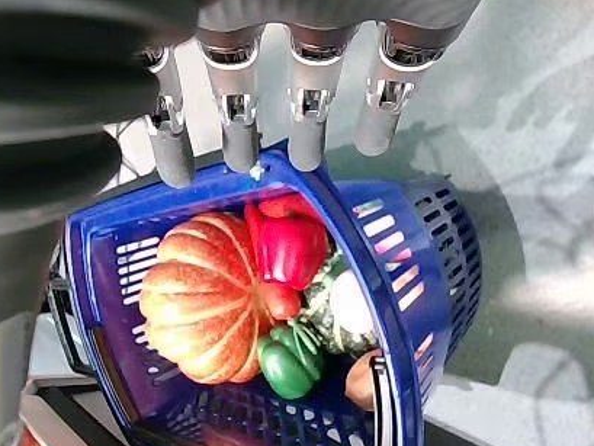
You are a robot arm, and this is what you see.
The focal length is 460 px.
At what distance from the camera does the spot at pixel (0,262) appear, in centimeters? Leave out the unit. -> 5.8
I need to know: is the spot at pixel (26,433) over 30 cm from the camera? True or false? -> true
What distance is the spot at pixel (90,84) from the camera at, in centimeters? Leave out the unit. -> 6.0
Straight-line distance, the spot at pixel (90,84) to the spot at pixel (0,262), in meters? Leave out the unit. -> 0.026
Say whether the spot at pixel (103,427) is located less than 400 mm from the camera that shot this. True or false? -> false
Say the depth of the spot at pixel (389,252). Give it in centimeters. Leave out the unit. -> 39.1
